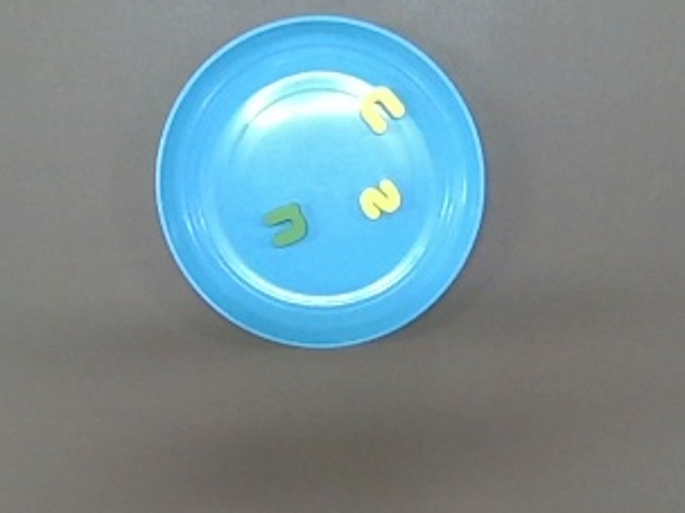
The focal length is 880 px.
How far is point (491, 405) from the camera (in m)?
0.576
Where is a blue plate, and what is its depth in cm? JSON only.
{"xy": [322, 161], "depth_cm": 54.1}
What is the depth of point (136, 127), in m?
0.541
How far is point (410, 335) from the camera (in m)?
0.567
